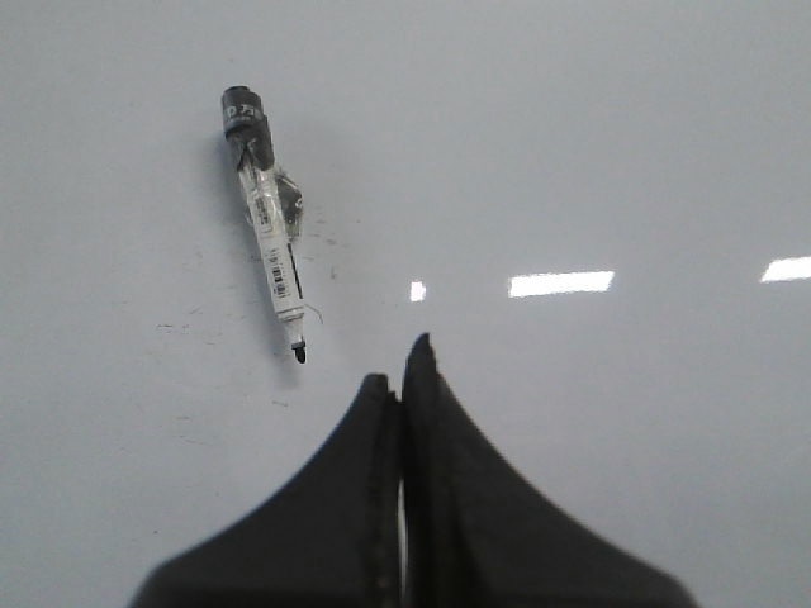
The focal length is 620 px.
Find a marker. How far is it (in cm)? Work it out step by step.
Position in the image: (271, 195)
Endpoints: (241, 87), (303, 313)
Apparent size = √((303 - 241)² + (313 - 87)²) = 234 px
Real size ≈ 11.4 cm
Depth = focal length · real size / apparent size = 620 · 11.4 / 234 = 30.2 cm
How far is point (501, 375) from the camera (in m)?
0.33
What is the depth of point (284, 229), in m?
0.31
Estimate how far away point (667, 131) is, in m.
0.34
